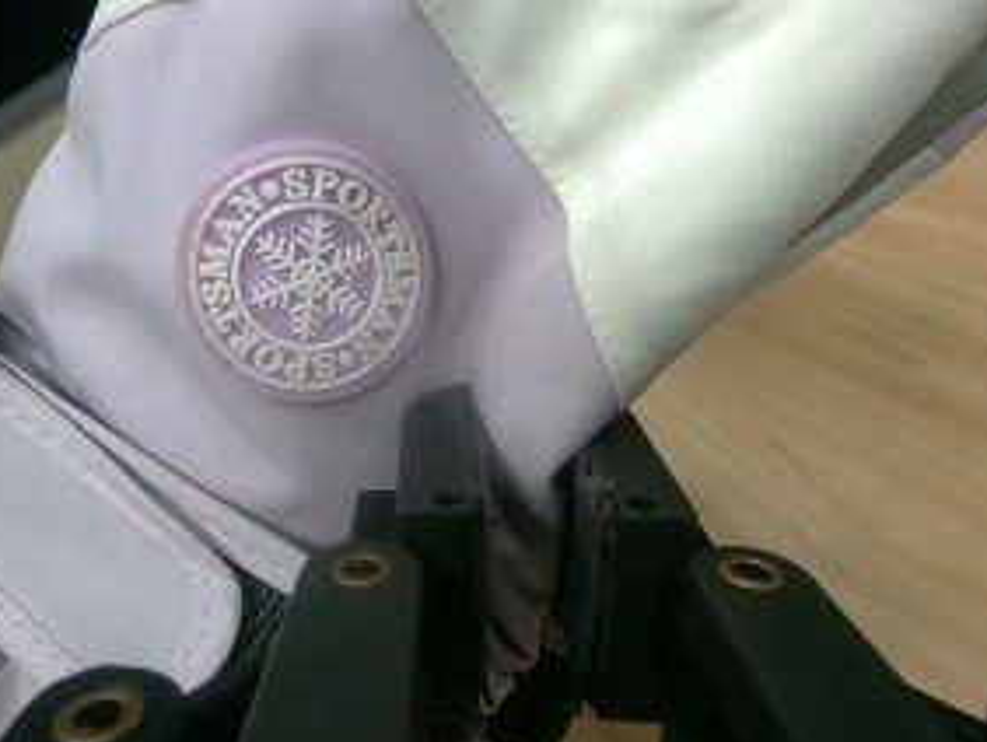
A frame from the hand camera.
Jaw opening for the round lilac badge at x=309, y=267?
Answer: Roughly 27 mm
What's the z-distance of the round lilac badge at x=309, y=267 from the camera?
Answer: Roughly 89 mm
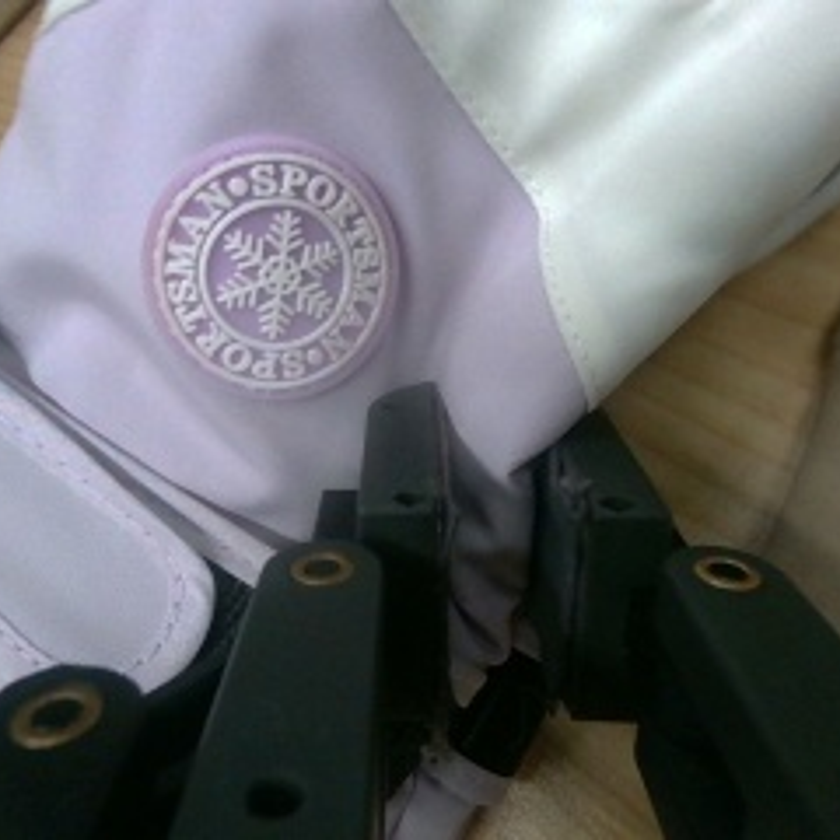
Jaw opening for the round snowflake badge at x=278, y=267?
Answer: Roughly 28 mm
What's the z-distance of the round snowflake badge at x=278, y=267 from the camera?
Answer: Roughly 90 mm
